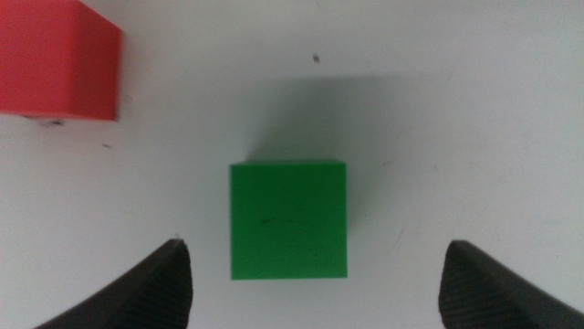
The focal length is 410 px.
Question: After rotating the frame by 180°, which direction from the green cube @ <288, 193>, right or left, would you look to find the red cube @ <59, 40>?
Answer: right

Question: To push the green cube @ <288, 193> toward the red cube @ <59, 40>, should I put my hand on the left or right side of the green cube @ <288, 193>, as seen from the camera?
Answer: right

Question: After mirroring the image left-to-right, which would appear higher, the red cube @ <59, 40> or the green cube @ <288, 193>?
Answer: the red cube

